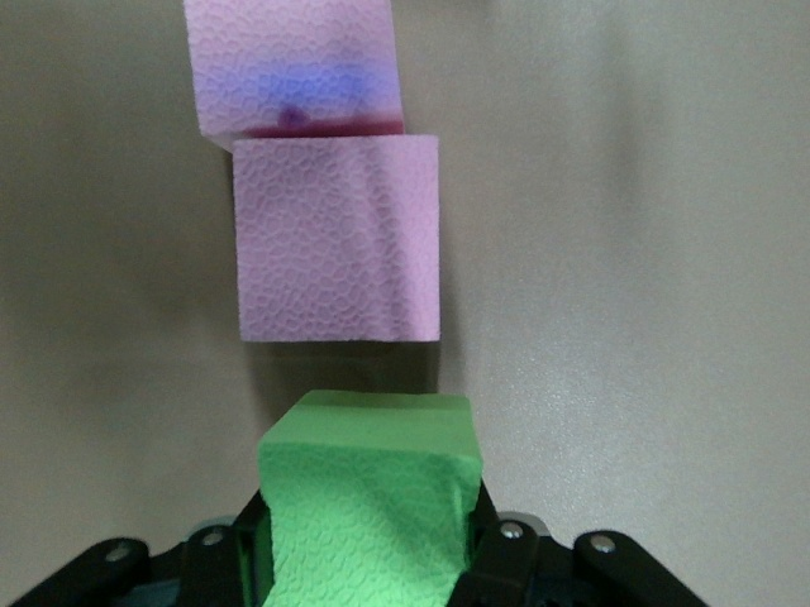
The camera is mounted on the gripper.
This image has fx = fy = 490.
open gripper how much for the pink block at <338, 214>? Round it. approx. 6 cm
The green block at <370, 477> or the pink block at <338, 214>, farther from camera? the pink block
